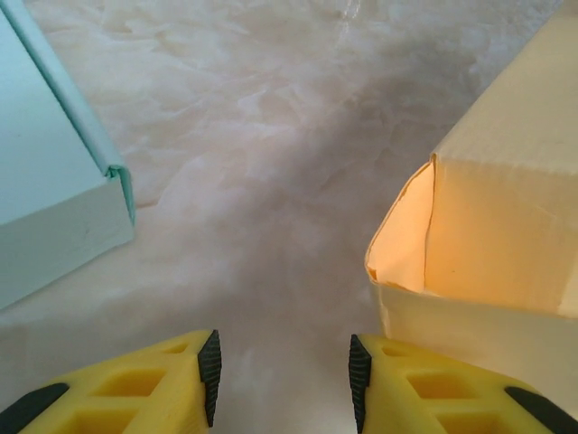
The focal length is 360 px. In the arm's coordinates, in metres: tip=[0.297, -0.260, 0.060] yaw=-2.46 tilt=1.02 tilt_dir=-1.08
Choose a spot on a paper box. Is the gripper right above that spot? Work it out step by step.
Paper box: pixel (67, 207)
Spot straight below the gripper: (248, 373)
Error right in the image ≈ -0.065 m
Error up in the image ≈ 0.037 m
Image right, in the arm's axes = (cos(yaw), sin(yaw)) = (cos(-2.46), sin(-2.46)) = (-0.777, -0.630)
Image up, in the arm's axes = (-sin(yaw), cos(yaw)) = (0.630, -0.777)
Move = error right × image right + error up × image up = -0.065 × (-0.777, -0.630) + 0.037 × (0.630, -0.777) = (0.074, 0.012) m
Goal = tip + move = (0.297, -0.260) + (0.074, 0.012) = (0.371, -0.248) m
Distance to move = √(0.074² + 0.012²) = 0.075 m
Lined up (within 0.02 m)? 0.075 ≥ 0.02, so no
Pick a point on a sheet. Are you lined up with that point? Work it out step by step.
Sheet: pixel (272, 124)
Spot straight below the gripper: (248, 373)
Error right in the image ≈ 0.005 m
Error up in the image ≈ 0.125 m
Image right, in the arm's axes = (cos(yaw), sin(yaw)) = (cos(-2.46), sin(-2.46)) = (-0.777, -0.630)
Image up, in the arm's axes = (-sin(yaw), cos(yaw)) = (0.630, -0.777)
Move = error right × image right + error up × image up = 0.005 × (-0.777, -0.630) + 0.125 × (0.630, -0.777) = (0.075, -0.100) m
Goal = tip + move = (0.297, -0.260) + (0.075, -0.100) = (0.372, -0.360) m
Distance to move = √(0.075² + (-0.100)²) = 0.125 m
Lined up (within 0.02 m)? 0.125 ≥ 0.02, so no
